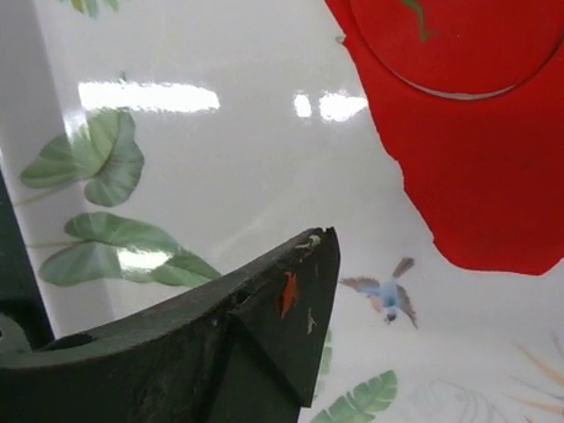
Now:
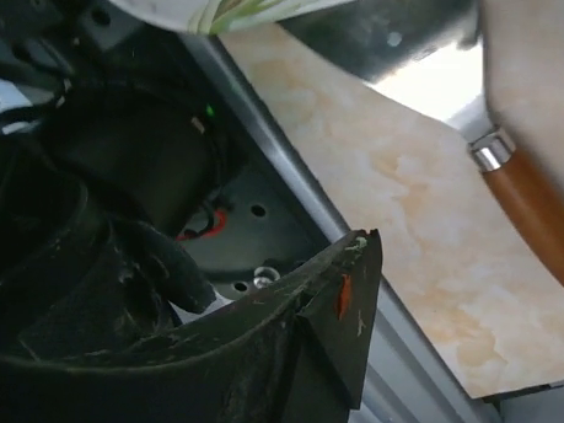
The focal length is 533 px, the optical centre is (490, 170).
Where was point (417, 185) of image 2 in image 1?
out of view
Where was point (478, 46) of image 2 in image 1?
out of view
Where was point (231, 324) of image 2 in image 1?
on the gripper
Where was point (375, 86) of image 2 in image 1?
out of view
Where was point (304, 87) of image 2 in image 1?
out of view
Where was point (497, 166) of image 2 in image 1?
out of view
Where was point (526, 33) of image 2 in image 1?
out of view
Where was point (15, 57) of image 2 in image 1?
moved
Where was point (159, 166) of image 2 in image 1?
moved
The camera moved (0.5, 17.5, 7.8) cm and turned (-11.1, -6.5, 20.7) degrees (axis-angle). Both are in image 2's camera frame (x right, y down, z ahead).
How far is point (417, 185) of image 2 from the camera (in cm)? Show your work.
Same point in image 1: out of view, so can't triangulate
Estimated depth: about 25.1 cm
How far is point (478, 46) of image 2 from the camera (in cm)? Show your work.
Same point in image 1: out of view, so can't triangulate
Estimated depth: about 20.7 cm
